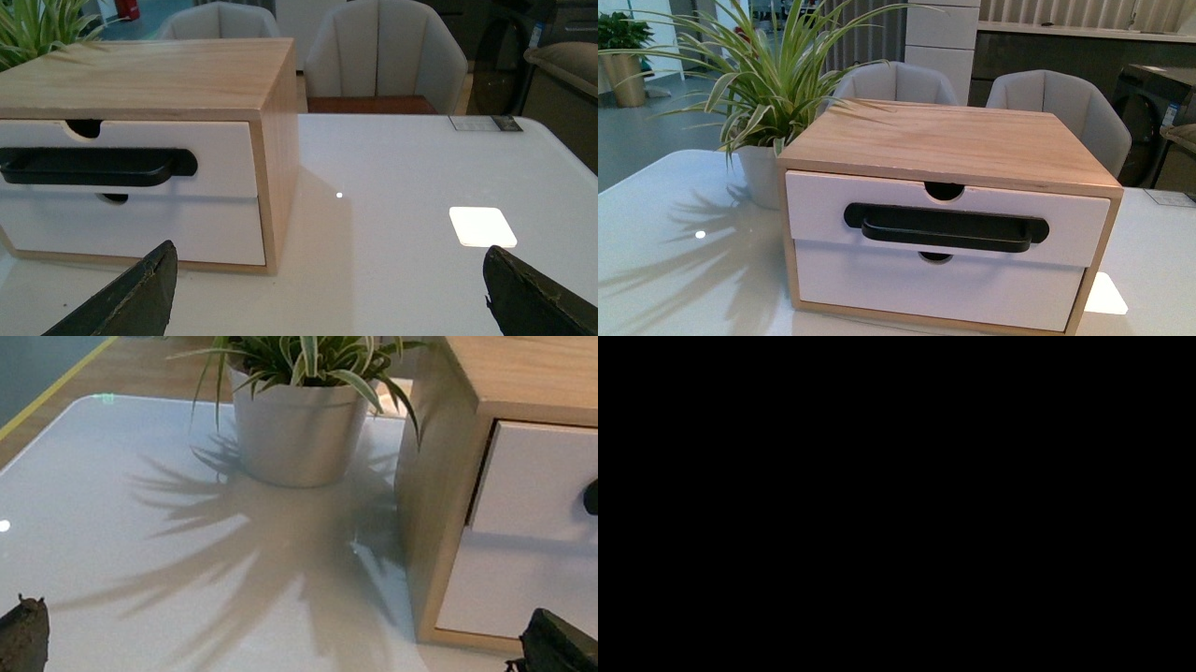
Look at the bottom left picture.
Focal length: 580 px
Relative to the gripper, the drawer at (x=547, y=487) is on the right.
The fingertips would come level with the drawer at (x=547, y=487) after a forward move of 23.9 centimetres.
